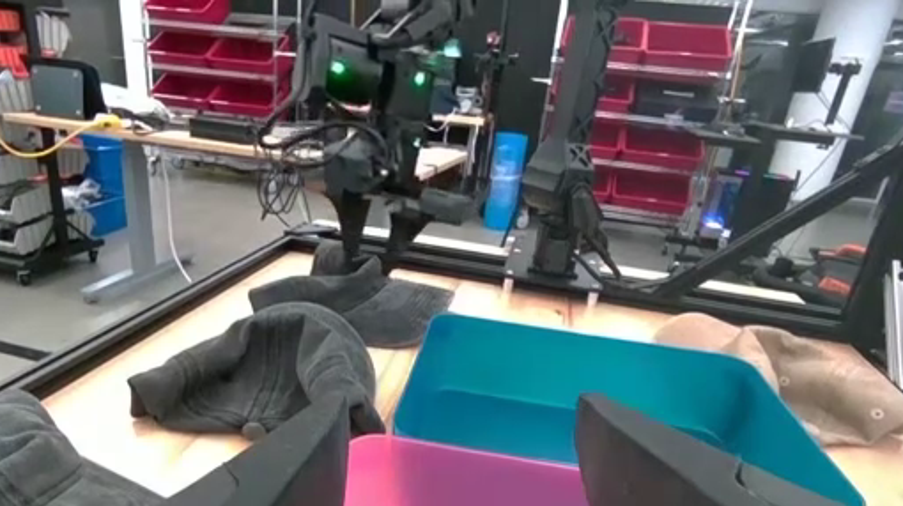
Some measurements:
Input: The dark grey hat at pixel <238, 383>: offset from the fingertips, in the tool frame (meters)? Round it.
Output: left: 0.15 m, down: 0.14 m, forward: 0.30 m
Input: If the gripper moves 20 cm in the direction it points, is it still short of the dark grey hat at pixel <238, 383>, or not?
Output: yes
